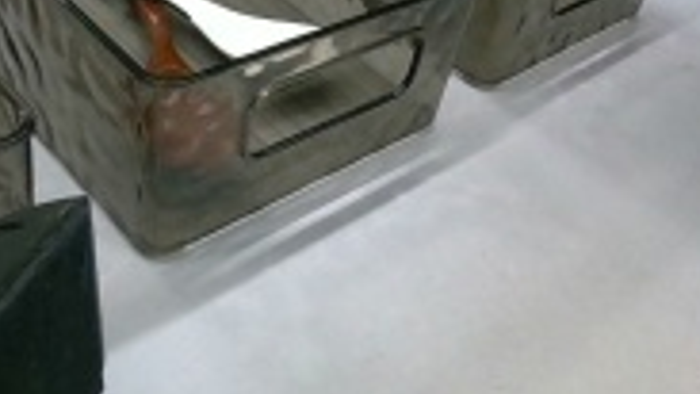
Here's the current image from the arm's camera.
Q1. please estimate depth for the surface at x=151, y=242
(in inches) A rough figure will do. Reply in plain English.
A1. It's roughly 11 inches from the lens.

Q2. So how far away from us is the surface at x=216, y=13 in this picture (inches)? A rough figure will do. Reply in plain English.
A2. The depth is 14 inches.

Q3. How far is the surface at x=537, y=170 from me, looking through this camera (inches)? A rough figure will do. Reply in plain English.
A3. Maybe 14 inches.

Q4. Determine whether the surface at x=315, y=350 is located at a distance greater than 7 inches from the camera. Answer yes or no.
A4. Yes

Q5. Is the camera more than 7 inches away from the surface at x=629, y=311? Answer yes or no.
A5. Yes

